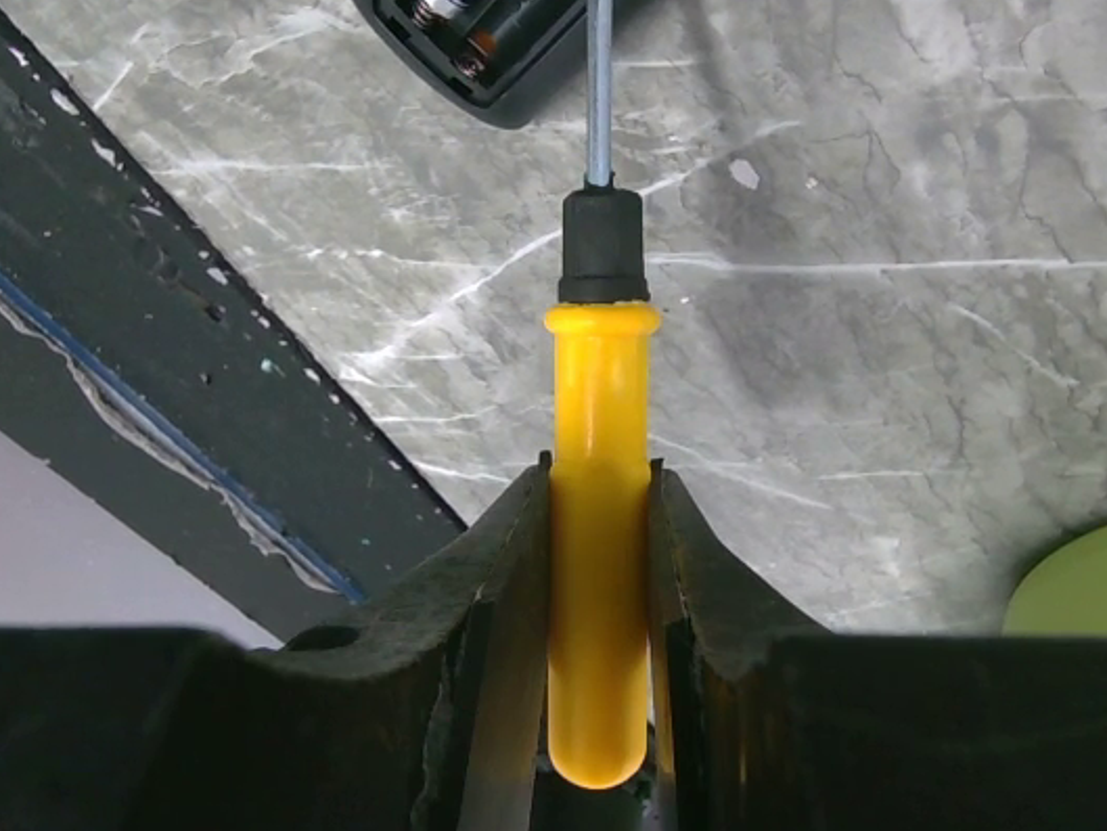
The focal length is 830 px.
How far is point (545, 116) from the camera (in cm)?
18.2
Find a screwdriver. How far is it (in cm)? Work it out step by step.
Pixel: (601, 323)
Edges: (555, 337), (649, 337)
Apparent span = 649 − 555 = 94 px
Physical span ≈ 1.5 cm
Depth = focal length × physical span / apparent span = 830 × 1.5 / 94 = 13.2 cm
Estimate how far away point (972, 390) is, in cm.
22.5
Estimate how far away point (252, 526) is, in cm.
28.8
